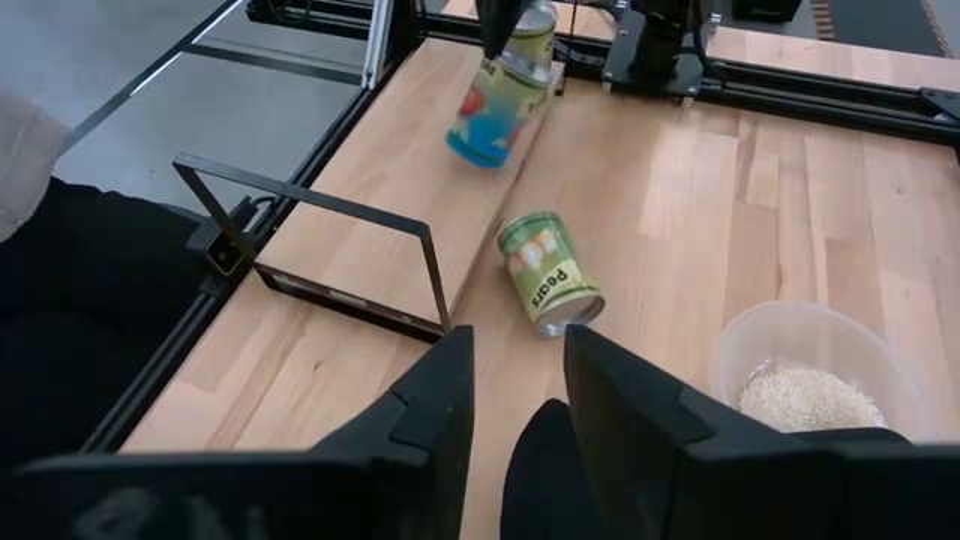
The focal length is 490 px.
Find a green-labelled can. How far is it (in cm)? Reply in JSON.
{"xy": [561, 299], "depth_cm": 41.4}
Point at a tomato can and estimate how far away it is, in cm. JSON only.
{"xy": [504, 98], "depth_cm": 43.5}
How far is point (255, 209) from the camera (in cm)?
52.4
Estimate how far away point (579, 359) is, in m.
0.093
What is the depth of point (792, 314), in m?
0.411
